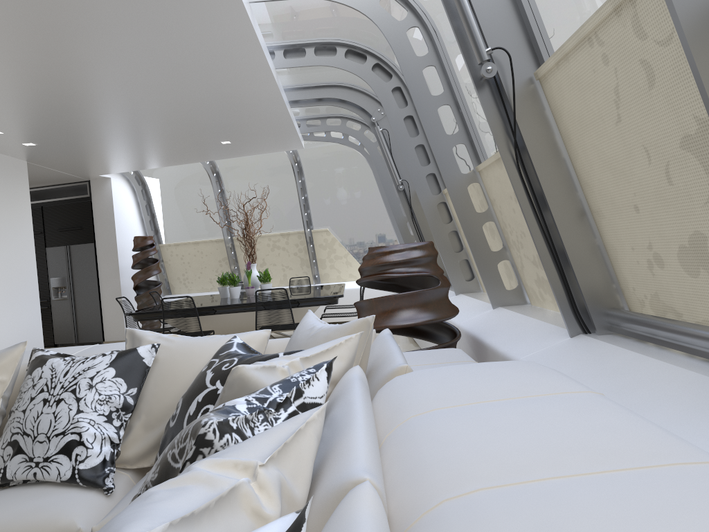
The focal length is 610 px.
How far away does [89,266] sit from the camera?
426 inches

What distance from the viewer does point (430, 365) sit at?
2.68 meters

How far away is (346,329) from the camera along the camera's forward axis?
83.1 inches

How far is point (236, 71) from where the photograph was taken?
215 inches

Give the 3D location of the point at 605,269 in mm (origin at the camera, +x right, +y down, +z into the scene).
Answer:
(1126, 14, 2756)

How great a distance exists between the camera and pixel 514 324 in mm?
3621

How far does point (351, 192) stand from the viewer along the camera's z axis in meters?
10.8

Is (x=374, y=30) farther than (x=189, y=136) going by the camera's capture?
No

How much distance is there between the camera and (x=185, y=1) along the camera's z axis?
394cm

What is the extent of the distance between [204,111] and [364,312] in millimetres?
4045

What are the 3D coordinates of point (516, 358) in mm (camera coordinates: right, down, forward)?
(767, 438, 2912)

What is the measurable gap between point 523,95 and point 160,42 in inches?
120

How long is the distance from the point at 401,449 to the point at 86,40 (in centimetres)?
435

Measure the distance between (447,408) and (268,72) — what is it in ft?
15.7

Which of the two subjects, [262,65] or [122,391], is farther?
[262,65]

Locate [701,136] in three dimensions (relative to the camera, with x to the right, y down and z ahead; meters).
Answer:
(1.00, -0.37, 1.76)

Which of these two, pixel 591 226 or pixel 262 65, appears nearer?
pixel 591 226

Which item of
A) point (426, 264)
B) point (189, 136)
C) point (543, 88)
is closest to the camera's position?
point (543, 88)

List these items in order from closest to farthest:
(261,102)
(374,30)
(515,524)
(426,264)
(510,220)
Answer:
(515,524) → (426,264) → (510,220) → (374,30) → (261,102)

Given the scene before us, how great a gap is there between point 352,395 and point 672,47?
132 centimetres

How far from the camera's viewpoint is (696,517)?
2.27 ft

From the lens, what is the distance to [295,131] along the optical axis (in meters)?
8.16

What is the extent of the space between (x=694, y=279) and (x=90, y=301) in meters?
10.5
